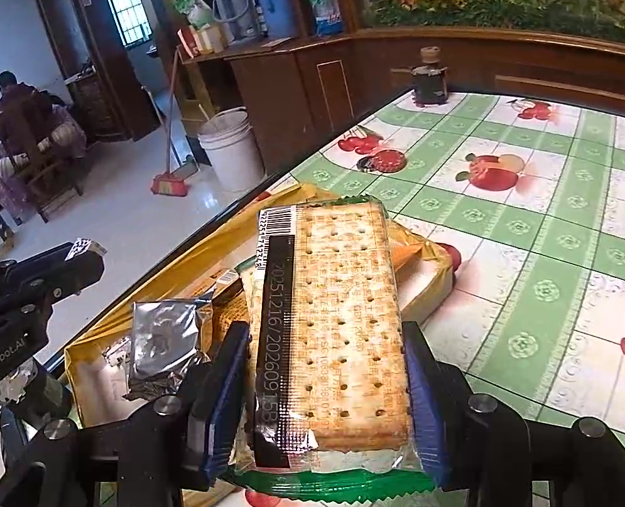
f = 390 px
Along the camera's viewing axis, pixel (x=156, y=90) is 140 inches out.
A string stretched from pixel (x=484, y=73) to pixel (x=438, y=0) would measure 12 inches.
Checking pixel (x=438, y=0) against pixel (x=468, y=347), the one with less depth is pixel (x=468, y=347).
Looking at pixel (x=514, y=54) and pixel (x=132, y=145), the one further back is pixel (x=132, y=145).
